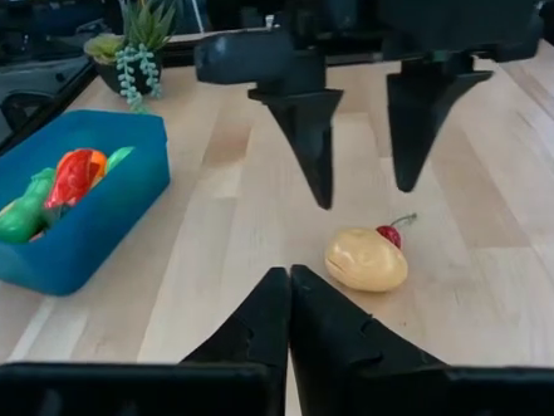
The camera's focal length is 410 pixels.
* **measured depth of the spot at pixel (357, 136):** 0.463 m
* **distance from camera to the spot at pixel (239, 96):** 0.570 m
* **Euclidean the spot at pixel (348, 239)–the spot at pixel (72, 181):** 0.220 m
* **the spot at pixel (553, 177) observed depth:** 0.379 m
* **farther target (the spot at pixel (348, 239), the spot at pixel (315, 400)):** The spot at pixel (348, 239)
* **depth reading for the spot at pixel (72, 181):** 0.316 m
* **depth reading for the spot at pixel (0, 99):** 2.820 m
